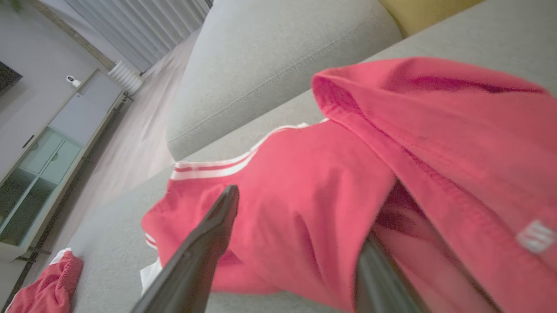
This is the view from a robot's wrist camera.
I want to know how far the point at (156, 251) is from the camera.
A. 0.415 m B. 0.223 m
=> B. 0.223 m
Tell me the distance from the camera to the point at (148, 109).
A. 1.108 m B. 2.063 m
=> B. 2.063 m
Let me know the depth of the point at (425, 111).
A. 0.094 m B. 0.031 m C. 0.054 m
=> A. 0.094 m
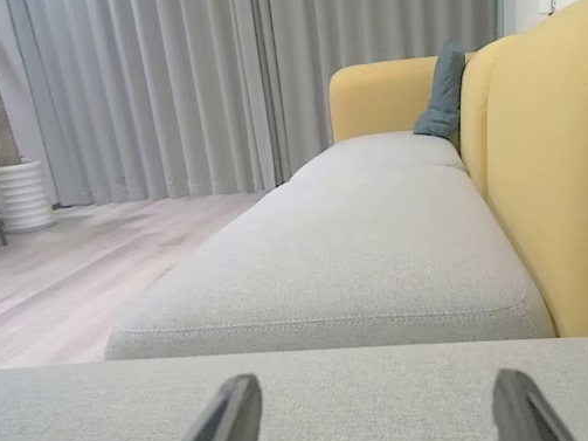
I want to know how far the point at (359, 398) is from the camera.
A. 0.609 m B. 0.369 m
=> B. 0.369 m
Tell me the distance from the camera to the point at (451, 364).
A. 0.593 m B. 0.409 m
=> B. 0.409 m
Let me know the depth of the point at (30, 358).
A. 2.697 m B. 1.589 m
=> B. 1.589 m
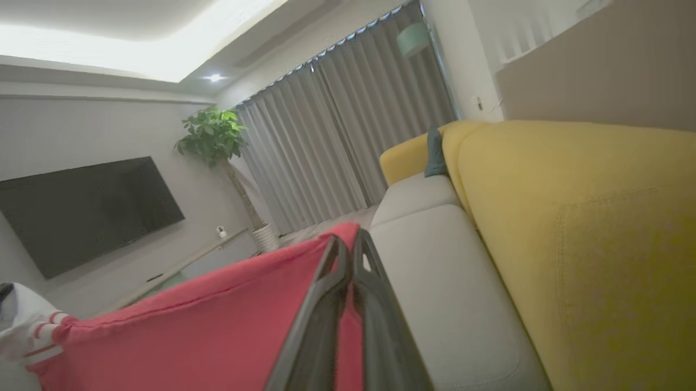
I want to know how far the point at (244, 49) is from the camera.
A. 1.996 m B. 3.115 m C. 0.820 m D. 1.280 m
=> B. 3.115 m
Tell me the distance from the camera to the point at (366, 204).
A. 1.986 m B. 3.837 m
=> B. 3.837 m
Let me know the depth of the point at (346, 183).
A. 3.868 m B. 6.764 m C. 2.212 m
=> A. 3.868 m
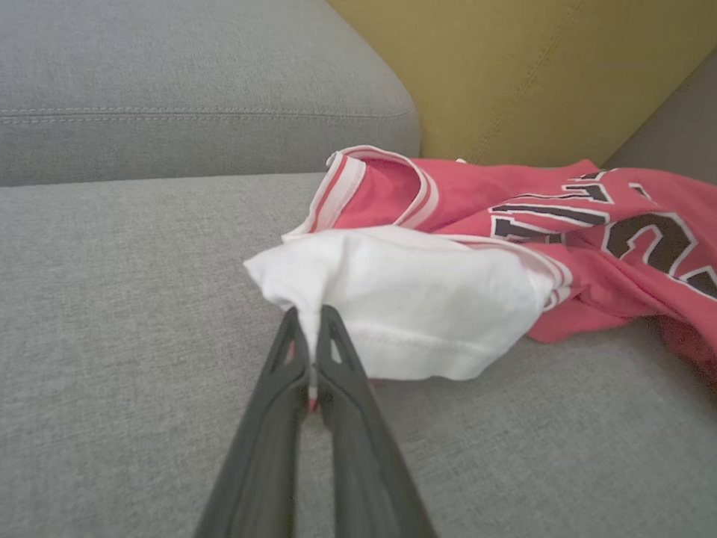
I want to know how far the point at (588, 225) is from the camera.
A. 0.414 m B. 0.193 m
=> B. 0.193 m
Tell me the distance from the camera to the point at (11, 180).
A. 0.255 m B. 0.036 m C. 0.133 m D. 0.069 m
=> A. 0.255 m
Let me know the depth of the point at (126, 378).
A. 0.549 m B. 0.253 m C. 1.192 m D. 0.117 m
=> D. 0.117 m
